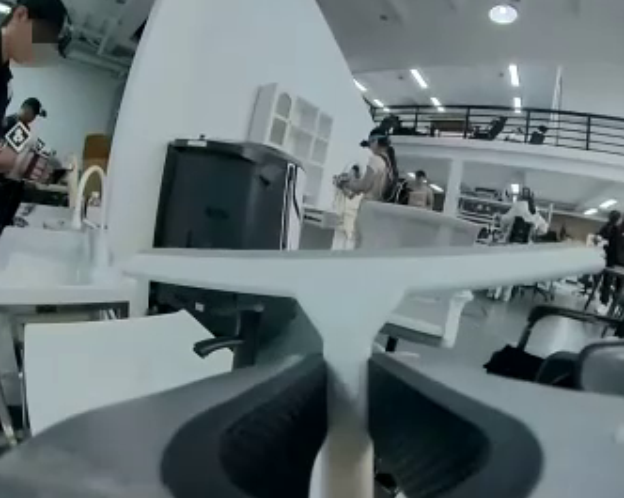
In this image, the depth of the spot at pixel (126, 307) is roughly 3 feet.
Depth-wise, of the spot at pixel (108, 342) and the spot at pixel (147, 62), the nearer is the spot at pixel (108, 342).
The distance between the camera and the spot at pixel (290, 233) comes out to 5 feet.
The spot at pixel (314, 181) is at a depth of 11 feet.
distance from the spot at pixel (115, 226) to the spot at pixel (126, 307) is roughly 2 feet
